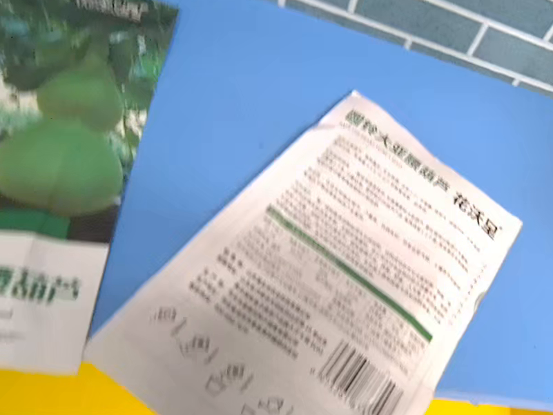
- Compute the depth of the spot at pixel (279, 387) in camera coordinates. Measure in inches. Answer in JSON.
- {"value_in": 6.8}
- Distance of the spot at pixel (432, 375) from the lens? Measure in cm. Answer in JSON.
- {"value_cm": 18.3}
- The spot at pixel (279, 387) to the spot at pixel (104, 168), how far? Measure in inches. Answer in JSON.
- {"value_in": 4.2}
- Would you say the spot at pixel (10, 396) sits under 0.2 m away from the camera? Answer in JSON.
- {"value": false}
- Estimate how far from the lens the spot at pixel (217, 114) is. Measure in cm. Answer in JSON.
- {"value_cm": 23.7}
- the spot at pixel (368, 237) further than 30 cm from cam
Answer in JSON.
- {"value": false}
